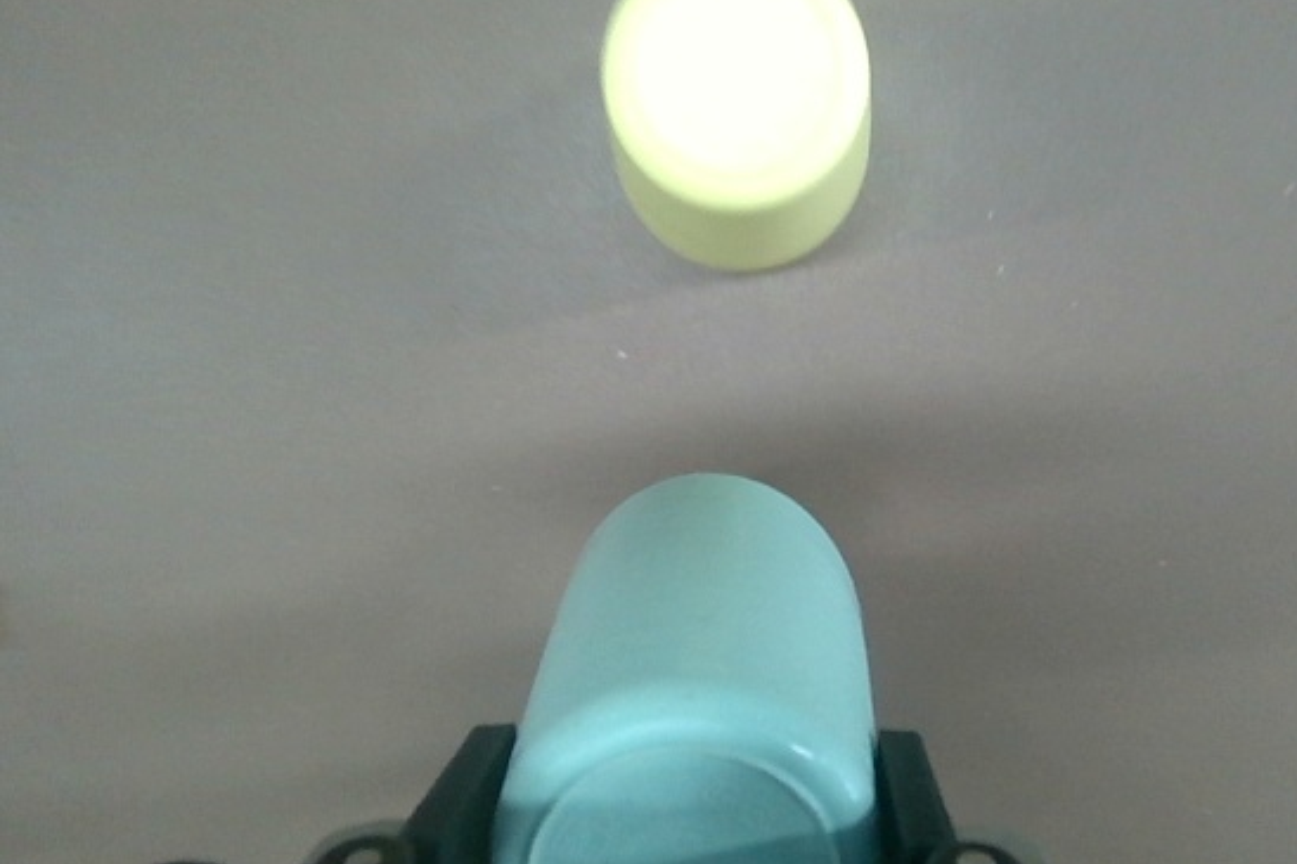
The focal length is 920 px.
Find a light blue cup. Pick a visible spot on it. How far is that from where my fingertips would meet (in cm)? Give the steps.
Where the fingertips would meet: at (703, 775), depth ≈ 16.4 cm
Light blue cup: at (687, 858), depth ≈ 12.4 cm
Ahead = object depth − fingertip depth = 12.4 − 16.4 = -4.0 cm
Right of the fingertips ≈ 0.0 cm
Down from the fingertips ≈ -0.3 cm
Total distance = √(ahead² + right² + down²) = √((-4.0)² + 0.0² + (-0.3)²) = 4.0 cm
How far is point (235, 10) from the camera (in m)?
0.268
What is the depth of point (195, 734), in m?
0.302
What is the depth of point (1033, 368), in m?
0.281
